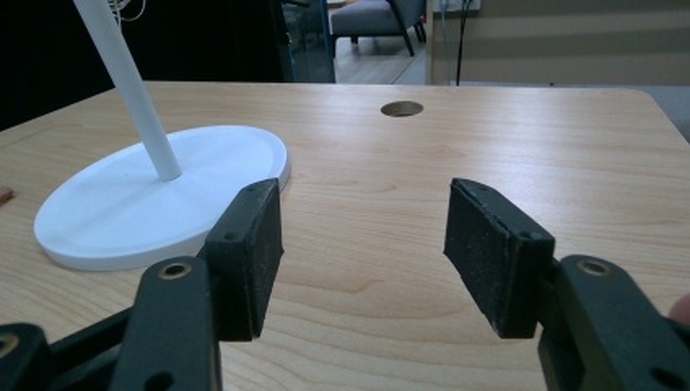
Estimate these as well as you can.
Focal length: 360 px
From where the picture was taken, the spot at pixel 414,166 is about 30.3 cm away.
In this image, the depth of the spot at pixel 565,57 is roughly 128.7 cm.
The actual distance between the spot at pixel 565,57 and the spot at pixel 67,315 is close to 156.5 cm.
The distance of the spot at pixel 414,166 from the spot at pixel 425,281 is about 12.7 cm.
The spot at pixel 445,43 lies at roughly 140.9 cm from the camera.
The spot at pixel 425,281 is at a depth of 19.9 cm.
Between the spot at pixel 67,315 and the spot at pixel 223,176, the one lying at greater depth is the spot at pixel 223,176.
